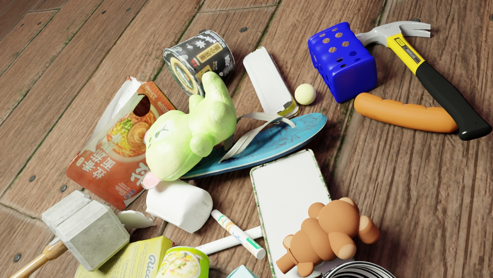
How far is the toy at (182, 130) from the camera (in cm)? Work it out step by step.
Edge pixels: (141, 183), (230, 96)
Actual span parallel to the image plane ≈ 21.5 cm
Span in pixels = √((230 − 141)² + (183 − 96)²) = 124 px
Focal length ≈ 350 px
Distance from the camera = focal length × actual span / span in pixels = 350 × 21.5 / 124 = 60.7 cm
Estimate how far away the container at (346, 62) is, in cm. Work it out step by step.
Edge pixels: (325, 29), (365, 92)
Actual span parallel to the image plane ≈ 13.8 cm
Span in pixels = √((365 − 325)² + (92 − 29)²) = 75 px
Distance from the camera = focal length × actual span / span in pixels = 350 × 13.8 / 75 = 64.4 cm
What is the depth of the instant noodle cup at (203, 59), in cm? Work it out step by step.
Edge pixels: (172, 76), (229, 48)
Actual span parallel to the image plane ≈ 14.2 cm
Span in pixels = √((229 − 172)² + (76 − 48)²) = 64 px
Distance from the camera = focal length × actual span / span in pixels = 350 × 14.2 / 64 = 77.7 cm
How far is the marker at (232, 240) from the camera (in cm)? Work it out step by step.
Edge pixels: (201, 251), (262, 231)
Actual span parallel to the image plane ≈ 10.3 cm
Span in pixels = √((262 − 201)² + (251 − 231)²) = 64 px
Distance from the camera = focal length × actual span / span in pixels = 350 × 10.3 / 64 = 56.3 cm
